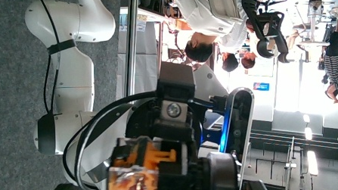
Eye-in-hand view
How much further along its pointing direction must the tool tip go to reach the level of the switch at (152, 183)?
0.3 in.
